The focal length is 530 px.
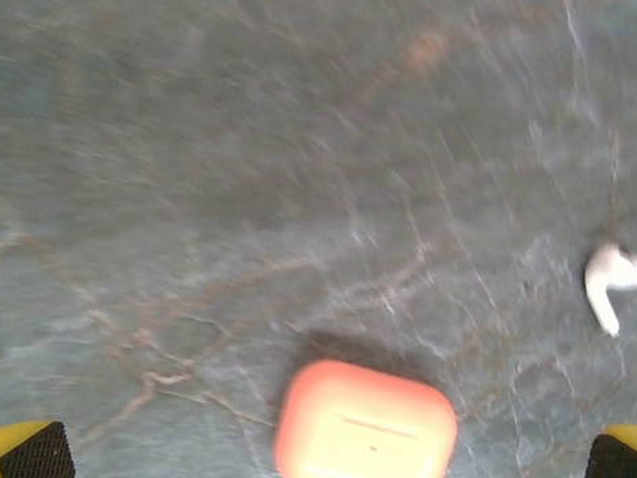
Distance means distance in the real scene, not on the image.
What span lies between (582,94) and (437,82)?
0.059m

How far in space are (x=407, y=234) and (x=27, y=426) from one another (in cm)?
13.8

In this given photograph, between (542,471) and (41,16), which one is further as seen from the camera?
(542,471)

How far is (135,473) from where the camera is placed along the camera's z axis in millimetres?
179

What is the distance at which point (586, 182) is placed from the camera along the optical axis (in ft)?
0.672

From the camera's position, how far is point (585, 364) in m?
0.204

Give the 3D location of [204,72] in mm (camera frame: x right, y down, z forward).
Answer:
(-39, -58, 184)

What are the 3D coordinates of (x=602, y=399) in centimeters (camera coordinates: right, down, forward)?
(11.2, 6.3, 20.5)

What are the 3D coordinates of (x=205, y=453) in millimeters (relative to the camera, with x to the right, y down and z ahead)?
(-39, 75, 182)

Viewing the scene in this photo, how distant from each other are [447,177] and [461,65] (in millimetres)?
42

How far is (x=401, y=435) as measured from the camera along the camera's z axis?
0.171 meters

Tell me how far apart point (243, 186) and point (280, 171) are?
0.014 m

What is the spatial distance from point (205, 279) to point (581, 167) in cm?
14.9

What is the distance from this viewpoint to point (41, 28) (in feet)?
0.580

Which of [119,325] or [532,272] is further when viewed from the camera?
[532,272]

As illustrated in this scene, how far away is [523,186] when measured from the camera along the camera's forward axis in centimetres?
20.1

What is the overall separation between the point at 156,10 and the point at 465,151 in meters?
0.120

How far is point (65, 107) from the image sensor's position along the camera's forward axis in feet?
0.582

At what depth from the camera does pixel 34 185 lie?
0.576 ft

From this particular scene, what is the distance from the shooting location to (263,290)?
0.186 m
